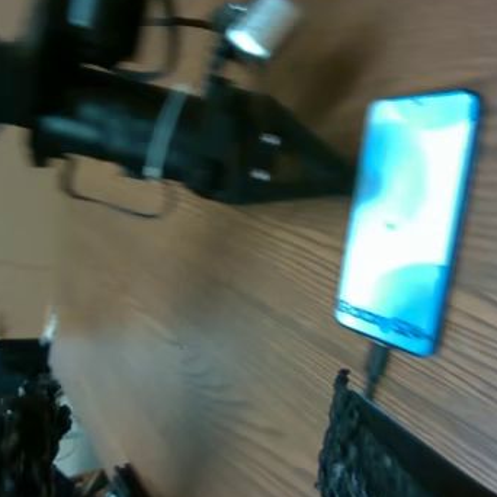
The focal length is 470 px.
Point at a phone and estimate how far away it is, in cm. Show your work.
Position in the image: (409, 220)
Endpoints: (384, 344), (428, 94)
Span in the image = √((428 - 384)² + (344 - 94)²) = 254 px
Actual span ≈ 15.7 cm
Depth = focal length × actual span / span in the image = 470 × 15.7 / 254 = 29.1 cm
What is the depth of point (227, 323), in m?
0.452
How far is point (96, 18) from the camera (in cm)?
26.8
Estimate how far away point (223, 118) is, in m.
0.267
